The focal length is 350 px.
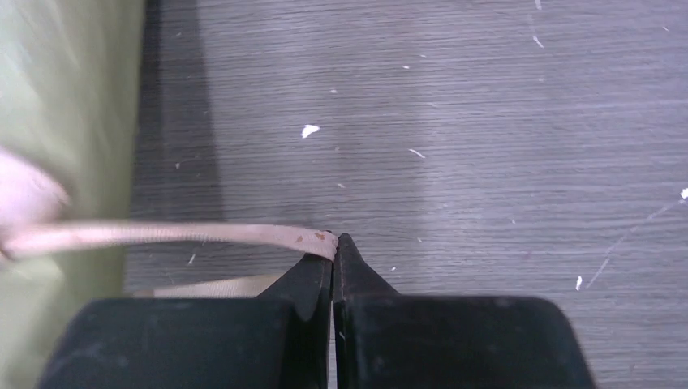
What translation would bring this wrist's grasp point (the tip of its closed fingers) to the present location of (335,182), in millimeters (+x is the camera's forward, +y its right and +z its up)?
(61, 0, 28)

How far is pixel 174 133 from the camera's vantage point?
211mm

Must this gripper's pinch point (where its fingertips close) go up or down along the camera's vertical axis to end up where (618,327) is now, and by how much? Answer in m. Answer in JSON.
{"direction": "down", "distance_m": 0.059}

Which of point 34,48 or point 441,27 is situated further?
point 441,27

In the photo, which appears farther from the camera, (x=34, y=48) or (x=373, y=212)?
(x=373, y=212)

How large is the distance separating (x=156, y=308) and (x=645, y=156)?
26.2 cm

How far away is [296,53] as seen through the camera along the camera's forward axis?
20.7 cm

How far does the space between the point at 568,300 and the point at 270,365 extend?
23.2 centimetres

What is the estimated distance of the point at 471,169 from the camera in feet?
0.679

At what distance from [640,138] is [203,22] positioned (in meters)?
0.267

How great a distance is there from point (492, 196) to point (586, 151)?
61 mm

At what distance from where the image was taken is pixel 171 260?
0.216 metres

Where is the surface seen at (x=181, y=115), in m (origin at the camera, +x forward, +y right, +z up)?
(0.211, -0.096, 0.050)

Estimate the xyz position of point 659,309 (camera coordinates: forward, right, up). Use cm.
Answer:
(20.7, 19.0, -6.6)

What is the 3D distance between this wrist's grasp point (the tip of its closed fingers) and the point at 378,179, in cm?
7.1

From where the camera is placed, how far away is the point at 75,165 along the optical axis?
0.511 ft

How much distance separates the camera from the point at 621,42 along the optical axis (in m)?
0.201

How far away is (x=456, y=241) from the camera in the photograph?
20.9 centimetres

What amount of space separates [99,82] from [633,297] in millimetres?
314

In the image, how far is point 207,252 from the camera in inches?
8.47

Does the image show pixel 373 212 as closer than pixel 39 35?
No

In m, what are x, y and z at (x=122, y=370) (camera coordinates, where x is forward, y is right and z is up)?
(0.030, -0.019, -0.015)

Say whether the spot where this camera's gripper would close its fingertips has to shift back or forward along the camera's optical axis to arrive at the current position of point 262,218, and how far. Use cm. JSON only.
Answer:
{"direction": "forward", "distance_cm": 6.3}

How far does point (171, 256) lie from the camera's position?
21.6 cm

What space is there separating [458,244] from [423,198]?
3.5cm
